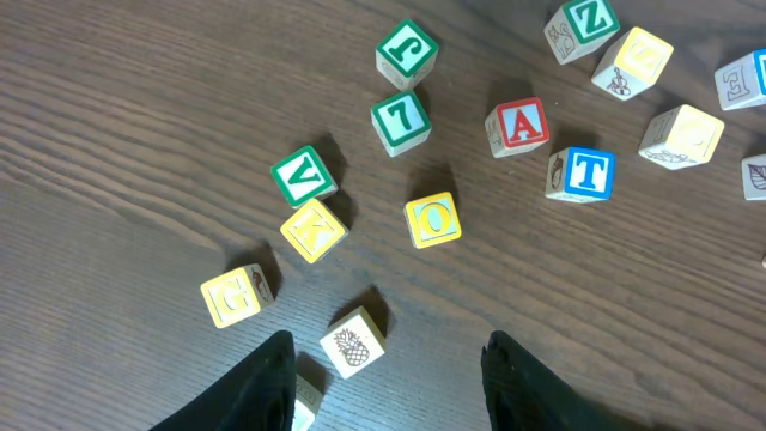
- the pineapple block @ (352,341) width across: 3.3 cm
- the pineapple block @ (352,341) z distance from camera: 23.8 cm
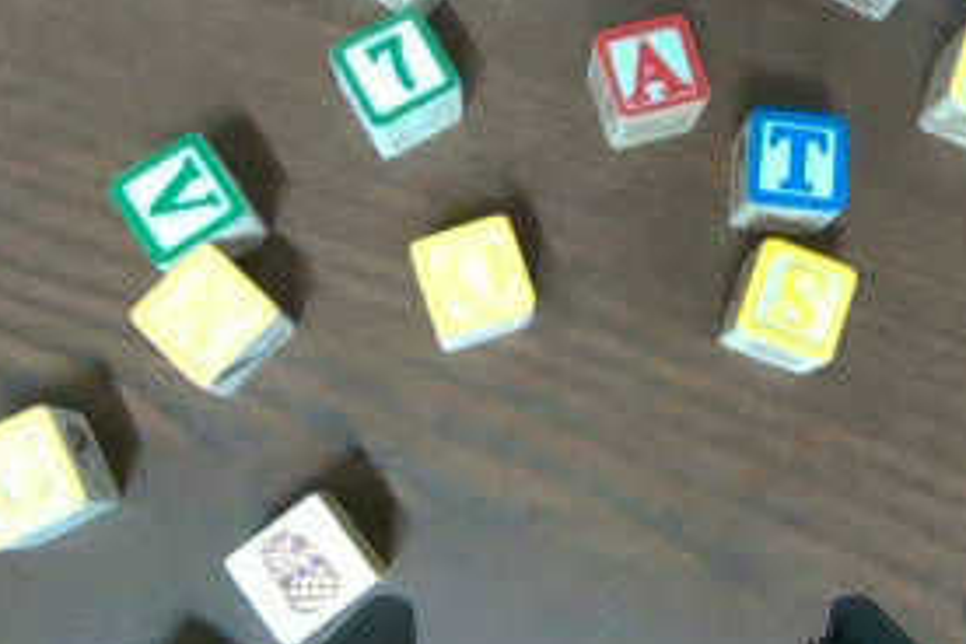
- the plain yellowish cube @ (215,323) width across: 3.6 cm
- the green cube @ (183,201) z distance from camera: 32.4 cm
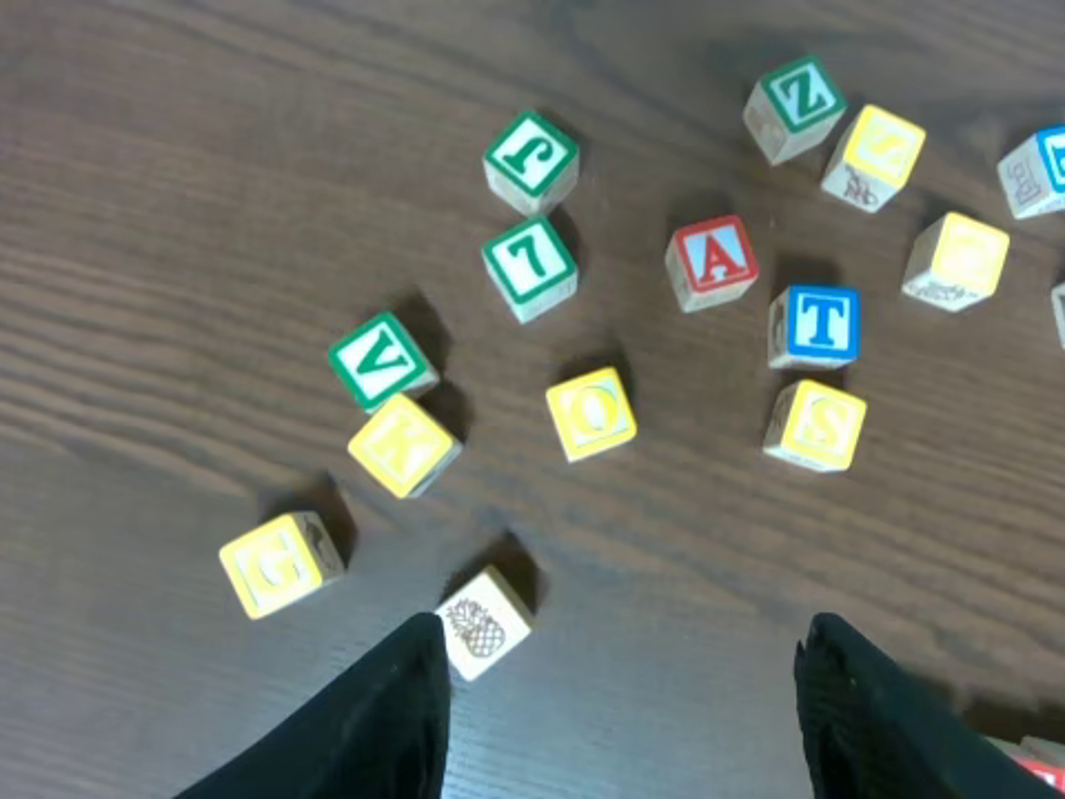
- the plain yellowish cube @ (402,444) z distance from camera: 28.0 cm
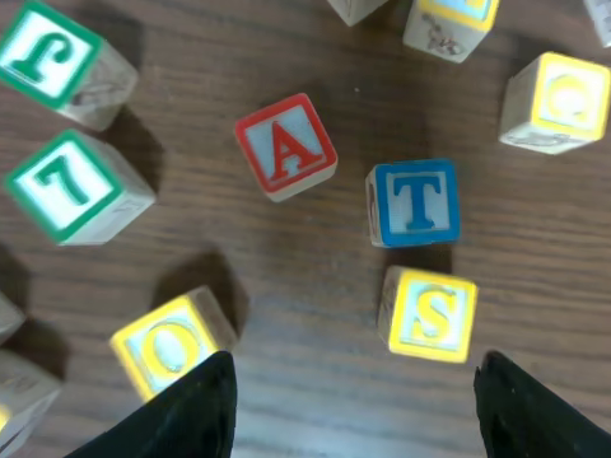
- the plain yellowish cube @ (560,90) z distance from camera: 15.8 cm
